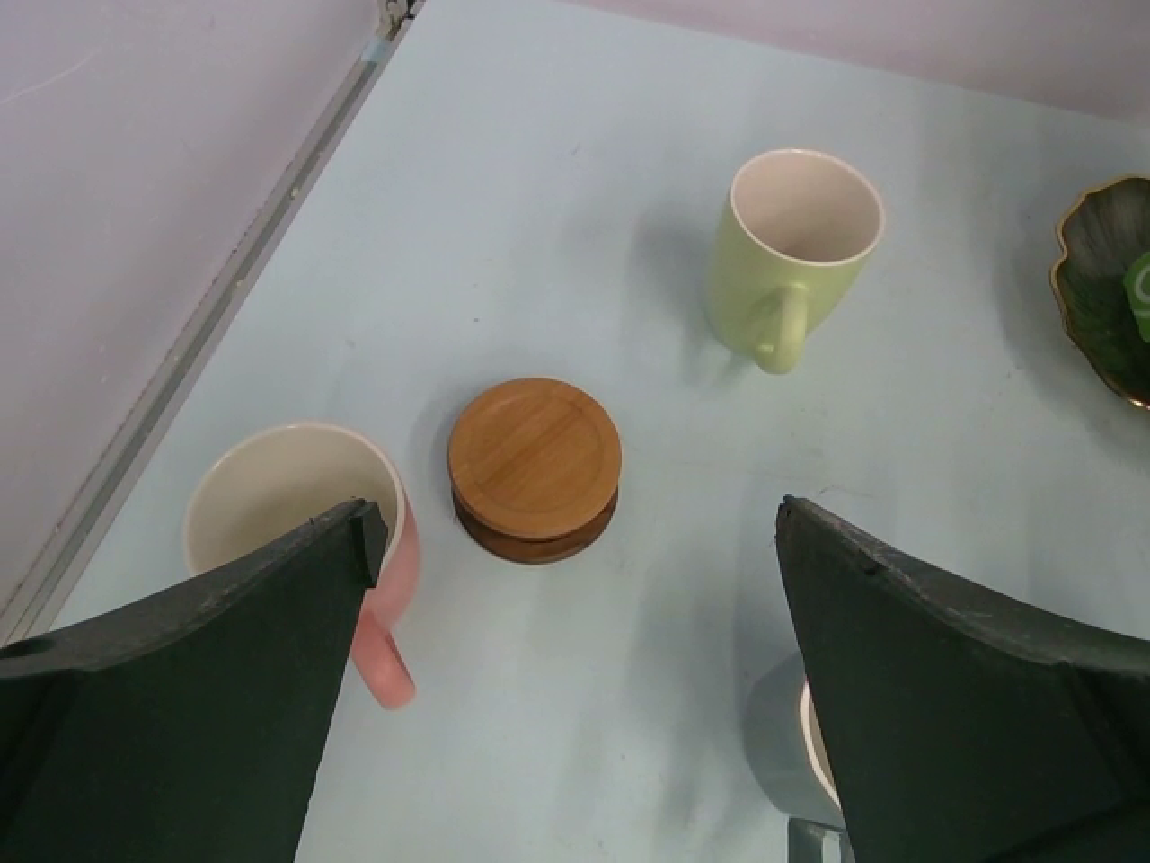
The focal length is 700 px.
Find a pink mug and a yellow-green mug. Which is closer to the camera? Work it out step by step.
Pink mug: at (297, 468), depth ~ 29.7 cm
Yellow-green mug: at (800, 225), depth ~ 40.4 cm
Compare the depths: 29.7 < 40.4
Closer: pink mug
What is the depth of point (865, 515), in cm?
39.1
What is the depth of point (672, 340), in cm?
43.7
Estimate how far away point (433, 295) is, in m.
0.442
